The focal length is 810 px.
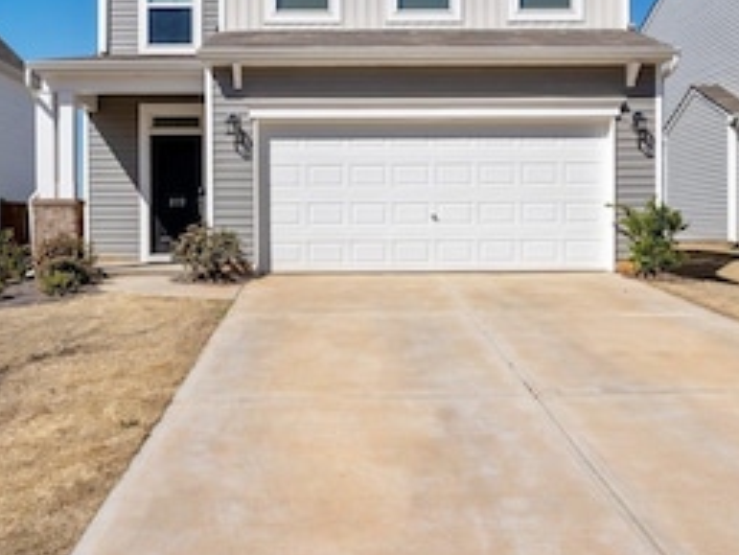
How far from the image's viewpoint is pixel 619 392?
19.9 ft

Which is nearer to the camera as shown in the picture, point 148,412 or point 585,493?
point 585,493

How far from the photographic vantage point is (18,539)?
379 centimetres

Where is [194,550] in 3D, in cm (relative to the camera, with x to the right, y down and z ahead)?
(-80, 122, 372)

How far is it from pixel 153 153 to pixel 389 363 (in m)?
8.90

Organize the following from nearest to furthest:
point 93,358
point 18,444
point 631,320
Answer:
point 18,444 < point 93,358 < point 631,320

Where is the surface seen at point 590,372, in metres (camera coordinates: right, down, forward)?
(1.75, 0.73, 6.58)

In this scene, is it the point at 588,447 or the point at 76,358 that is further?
the point at 76,358

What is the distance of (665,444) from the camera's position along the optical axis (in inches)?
200

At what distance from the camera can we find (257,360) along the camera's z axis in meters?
6.90

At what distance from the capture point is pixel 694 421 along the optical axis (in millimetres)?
5492

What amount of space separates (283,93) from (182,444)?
25.1 ft

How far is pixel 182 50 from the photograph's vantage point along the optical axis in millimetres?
14282

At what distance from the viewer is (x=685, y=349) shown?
7327 mm

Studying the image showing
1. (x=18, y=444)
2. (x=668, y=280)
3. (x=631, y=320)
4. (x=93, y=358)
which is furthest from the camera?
(x=668, y=280)

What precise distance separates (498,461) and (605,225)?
7934 millimetres

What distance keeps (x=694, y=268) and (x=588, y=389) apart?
26.0 feet

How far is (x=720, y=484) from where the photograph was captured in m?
4.50

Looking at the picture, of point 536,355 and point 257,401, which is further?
point 536,355

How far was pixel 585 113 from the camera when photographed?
38.8 ft

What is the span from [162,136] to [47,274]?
14.3 ft

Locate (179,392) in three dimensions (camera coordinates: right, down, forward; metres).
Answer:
(-1.42, 0.83, 6.03)

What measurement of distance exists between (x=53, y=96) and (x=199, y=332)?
7.20 meters
